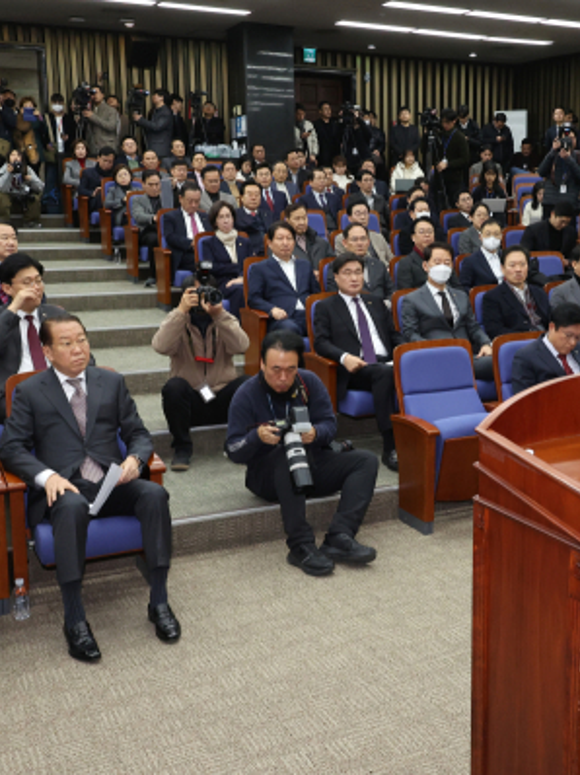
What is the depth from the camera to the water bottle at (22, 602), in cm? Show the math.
Edges: (21, 578), (21, 620)
Actual size parallel to the image plane ~ 14.7 cm
Size in pixels = 620 - 578 = 42 px
Focal length ~ 830 px
Distance = focal length * actual size / size in pixels = 830 * 14.7 / 42 = 290.5 cm
